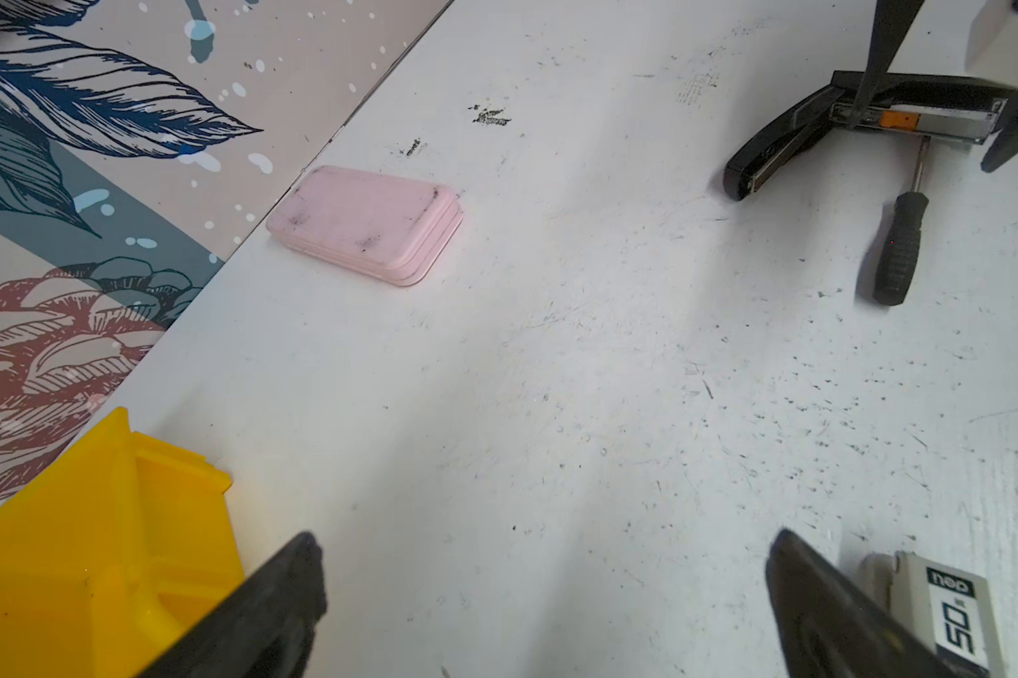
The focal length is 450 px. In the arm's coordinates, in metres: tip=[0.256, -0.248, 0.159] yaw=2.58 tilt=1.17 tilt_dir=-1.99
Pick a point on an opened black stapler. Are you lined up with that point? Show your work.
Opened black stapler: at (782, 147)
Where the gripper would land if it went straight down: (639, 620)
Error right in the picture ≈ 0.138 m
Error up in the picture ≈ 0.244 m
Picture right, in the arm's axes = (cos(yaw), sin(yaw)) = (cos(2.58), sin(2.58)) = (-0.846, 0.533)
Picture up, in the arm's axes = (-sin(yaw), cos(yaw)) = (-0.533, -0.846)
Move = error right · picture right + error up · picture up = 0.138 · (-0.846, 0.533) + 0.244 · (-0.533, -0.846) = (-0.247, -0.133) m
Goal = tip + move = (0.256, -0.248) + (-0.247, -0.133) = (0.009, -0.381) m
Length of the move = √((-0.247)² + (-0.133)²) = 0.281 m
Lined up (within 0.02 m)? 0.281 ≥ 0.02, so no
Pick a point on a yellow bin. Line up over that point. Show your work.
Yellow bin: at (64, 562)
Where the gripper would land if it went straight down: (639, 620)
Error right in the picture ≈ -0.359 m
Error up in the picture ≈ 0.039 m
Picture right, in the arm's axes = (cos(yaw), sin(yaw)) = (cos(2.58), sin(2.58)) = (-0.846, 0.533)
Picture up, in the arm's axes = (-sin(yaw), cos(yaw)) = (-0.533, -0.846)
Move = error right · picture right + error up · picture up = -0.359 · (-0.846, 0.533) + 0.039 · (-0.533, -0.846) = (0.283, -0.224) m
Goal = tip + move = (0.256, -0.248) + (0.283, -0.224) = (0.539, -0.472) m
Length of the move = √(0.283² + (-0.224)²) = 0.361 m
Lined up before moving (within 0.02 m)? 0.361 ≥ 0.02, so no
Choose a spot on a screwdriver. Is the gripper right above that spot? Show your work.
Screwdriver: at (900, 247)
Where the gripper would land if it went straight down: (639, 620)
Error right in the picture ≈ 0.168 m
Error up in the picture ≈ 0.150 m
Picture right, in the arm's axes = (cos(yaw), sin(yaw)) = (cos(2.58), sin(2.58)) = (-0.846, 0.533)
Picture up, in the arm's axes = (-sin(yaw), cos(yaw)) = (-0.533, -0.846)
Move = error right · picture right + error up · picture up = 0.168 · (-0.846, 0.533) + 0.150 · (-0.533, -0.846) = (-0.222, -0.037) m
Goal = tip + move = (0.256, -0.248) + (-0.222, -0.037) = (0.034, -0.285) m
Length of the move = √((-0.222)² + (-0.037)²) = 0.225 m
Lined up (within 0.02 m)? 0.225 ≥ 0.02, so no
